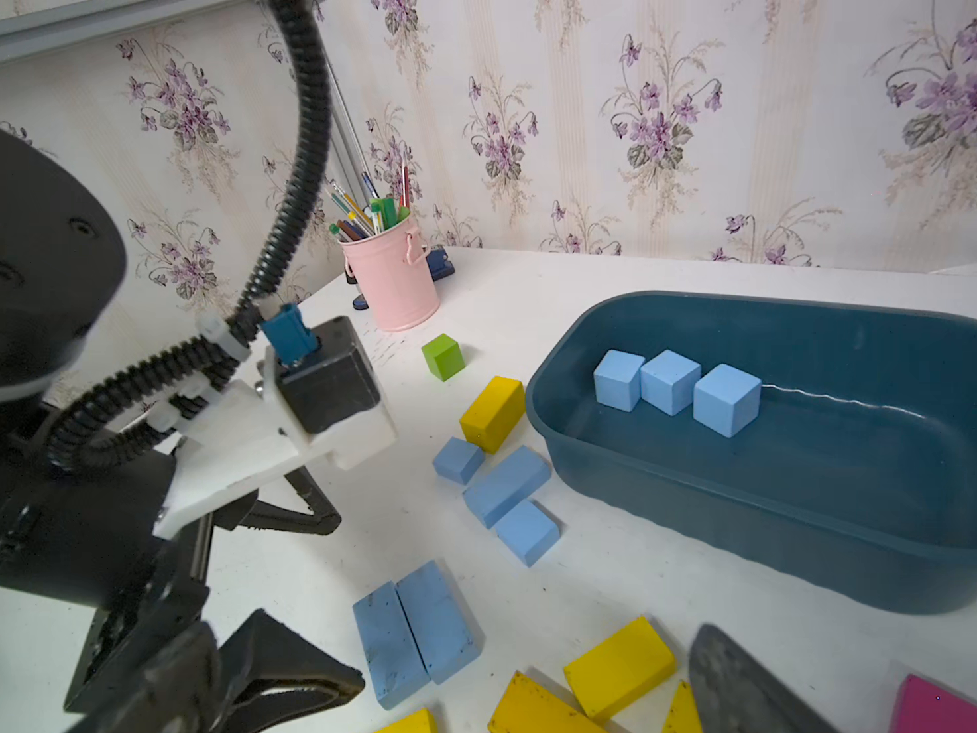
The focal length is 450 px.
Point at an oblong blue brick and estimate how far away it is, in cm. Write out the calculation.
Position in the image: (446, 642)
Edge pixels: (410, 573), (457, 670)
Span in the image = sqrt((457 - 410)^2 + (670 - 573)^2) = 108 px
True span ≈ 6.2 cm
Distance = focal length * true span / span in the image = 450 * 6.2 / 108 = 25.8 cm
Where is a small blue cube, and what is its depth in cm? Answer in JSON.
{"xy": [728, 391], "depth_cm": 30.8}
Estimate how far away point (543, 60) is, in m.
0.52
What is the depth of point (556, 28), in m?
0.50
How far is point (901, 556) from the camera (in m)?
0.19
